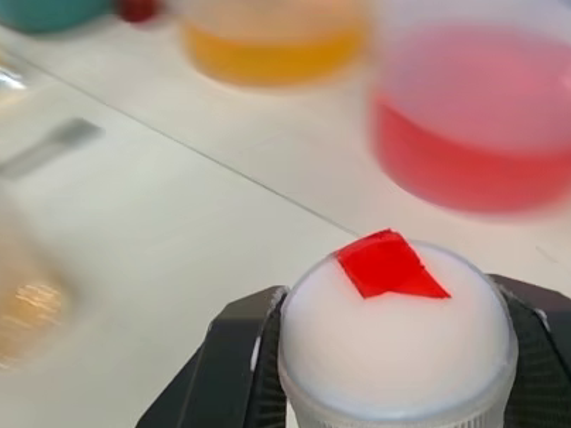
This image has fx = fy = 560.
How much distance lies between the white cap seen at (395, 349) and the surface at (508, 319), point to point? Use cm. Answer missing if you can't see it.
1.8 cm
